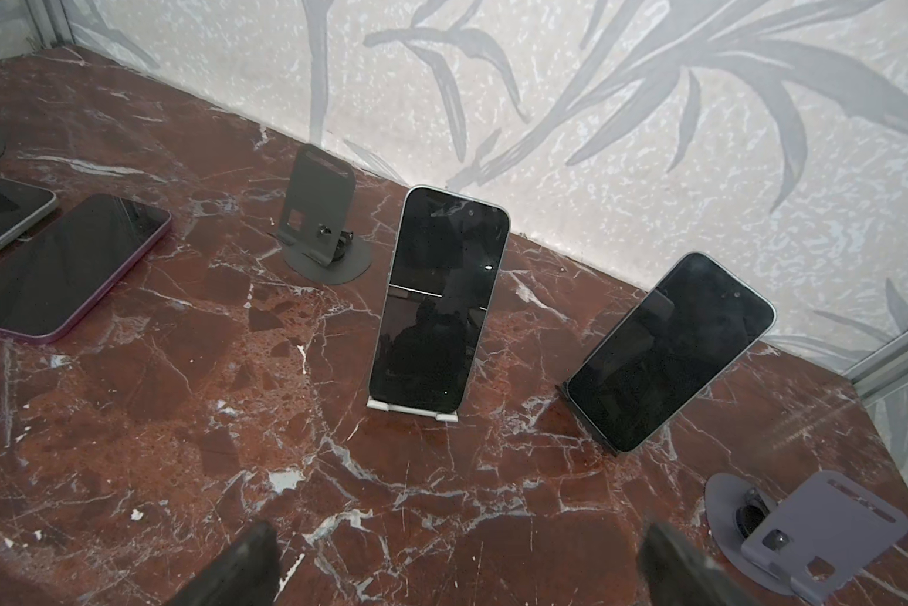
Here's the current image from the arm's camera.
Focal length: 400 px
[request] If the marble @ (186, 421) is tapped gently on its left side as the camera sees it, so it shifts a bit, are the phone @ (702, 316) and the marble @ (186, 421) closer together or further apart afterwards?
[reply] closer together
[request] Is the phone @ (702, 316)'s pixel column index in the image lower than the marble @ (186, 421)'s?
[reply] no
